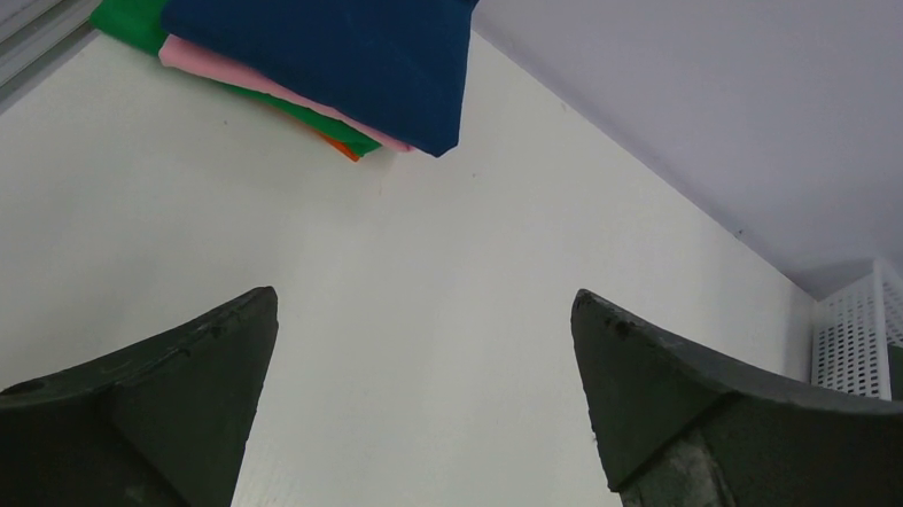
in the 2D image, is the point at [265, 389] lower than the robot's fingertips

yes

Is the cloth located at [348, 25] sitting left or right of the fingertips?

left

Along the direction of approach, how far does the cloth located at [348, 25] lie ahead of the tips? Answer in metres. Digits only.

0.269

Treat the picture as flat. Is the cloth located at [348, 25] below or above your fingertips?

above

